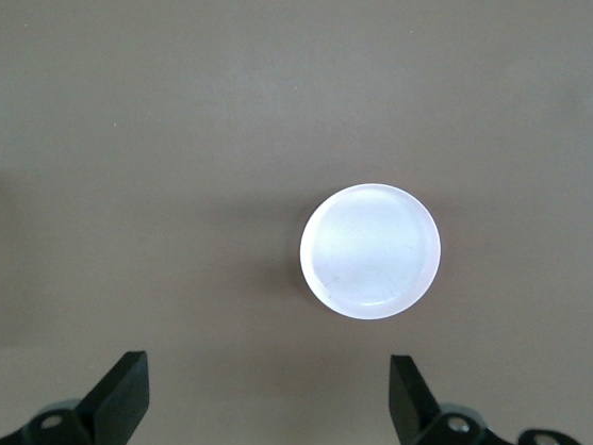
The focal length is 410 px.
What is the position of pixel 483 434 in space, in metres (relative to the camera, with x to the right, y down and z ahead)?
(0.047, 0.053, 0.102)

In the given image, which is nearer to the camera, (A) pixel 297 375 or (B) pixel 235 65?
(B) pixel 235 65

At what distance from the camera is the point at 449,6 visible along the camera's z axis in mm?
505

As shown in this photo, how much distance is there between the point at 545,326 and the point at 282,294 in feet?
1.227

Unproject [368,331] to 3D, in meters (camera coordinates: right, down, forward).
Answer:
(0.102, 0.154, 0.584)

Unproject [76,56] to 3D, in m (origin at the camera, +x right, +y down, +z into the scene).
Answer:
(-0.284, -0.214, 0.525)

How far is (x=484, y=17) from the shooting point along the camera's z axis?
50.6 cm

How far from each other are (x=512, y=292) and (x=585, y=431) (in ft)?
0.812

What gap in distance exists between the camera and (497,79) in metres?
0.519

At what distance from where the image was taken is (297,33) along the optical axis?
514 millimetres

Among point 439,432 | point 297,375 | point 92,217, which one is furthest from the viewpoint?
point 297,375

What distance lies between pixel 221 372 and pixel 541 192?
509 mm

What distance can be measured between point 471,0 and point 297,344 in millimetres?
508

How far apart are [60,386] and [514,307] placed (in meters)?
0.667

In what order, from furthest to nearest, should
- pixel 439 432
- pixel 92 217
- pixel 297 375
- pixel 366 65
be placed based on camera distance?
pixel 297 375, pixel 92 217, pixel 366 65, pixel 439 432

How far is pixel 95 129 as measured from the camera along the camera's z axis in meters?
0.541

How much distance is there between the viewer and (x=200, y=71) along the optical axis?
20.67 inches

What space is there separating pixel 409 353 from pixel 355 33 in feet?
1.449

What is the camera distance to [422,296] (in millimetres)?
573

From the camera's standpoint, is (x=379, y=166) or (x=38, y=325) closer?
(x=379, y=166)

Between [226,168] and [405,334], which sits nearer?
[226,168]

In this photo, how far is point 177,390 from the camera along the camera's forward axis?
1.989ft

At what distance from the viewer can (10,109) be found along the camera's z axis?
1.765ft
